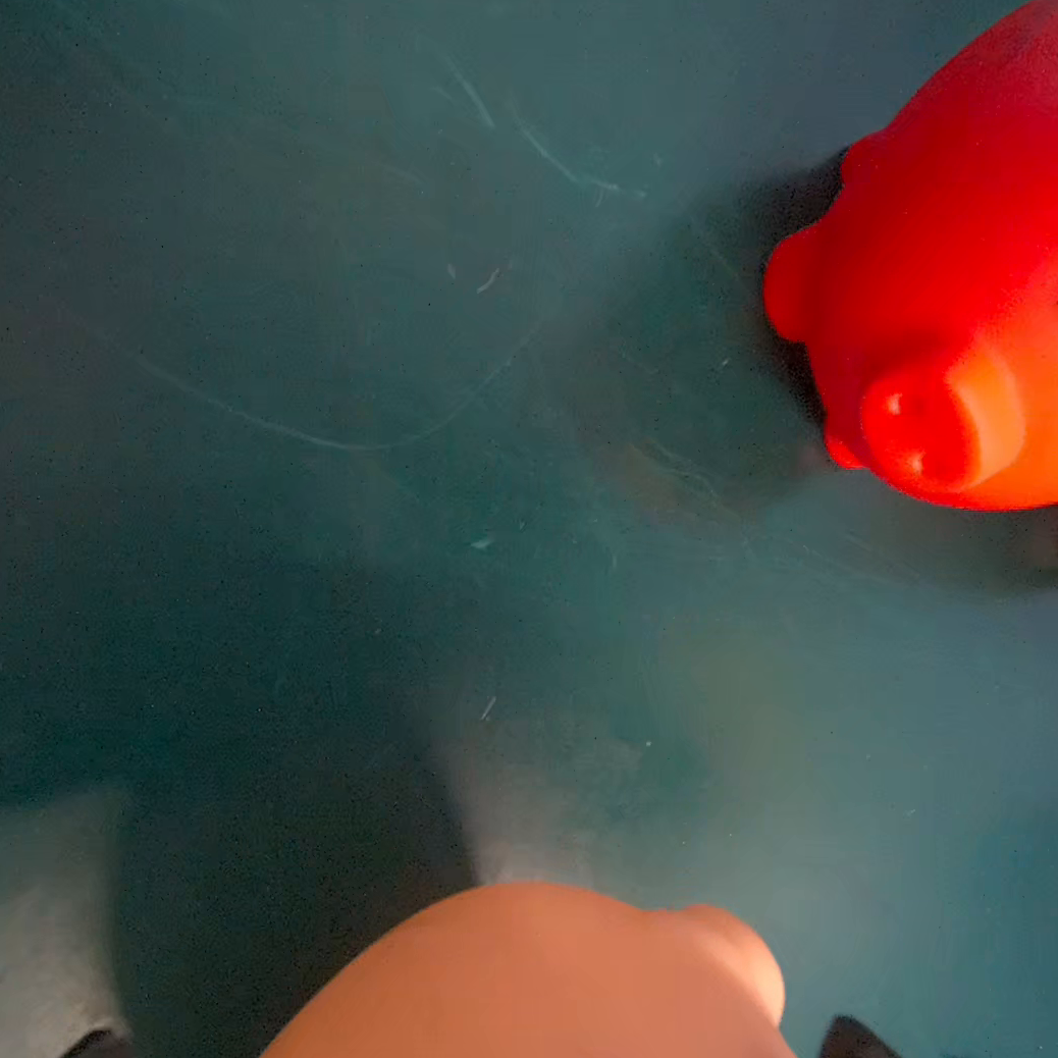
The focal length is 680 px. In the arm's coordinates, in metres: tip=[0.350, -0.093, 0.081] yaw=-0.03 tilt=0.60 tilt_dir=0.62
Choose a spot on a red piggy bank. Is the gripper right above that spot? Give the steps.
Red piggy bank: pixel (1046, 303)
Where the gripper would land: (470, 1016)
Gap right in the image ≈ 0.130 m
Gap up in the image ≈ 0.106 m
Image right, in the arm's axes = (cos(yaw), sin(yaw)) = (cos(-0.03), sin(-0.03)) = (1.000, -0.030)
Image up, in the arm's axes = (-sin(yaw), cos(yaw)) = (0.030, 1.000)
Move = gap right × image right + gap up × image up = 0.130 × (1.000, -0.030) + 0.106 × (0.030, 1.000) = (0.133, 0.102) m
Target = tip + move = (0.350, -0.093) + (0.133, 0.102) = (0.483, 0.009) m
Length of the move = √(0.133² + 0.102²) = 0.168 m
Lined up (within 0.02 m)? 0.168 ≥ 0.02, so no
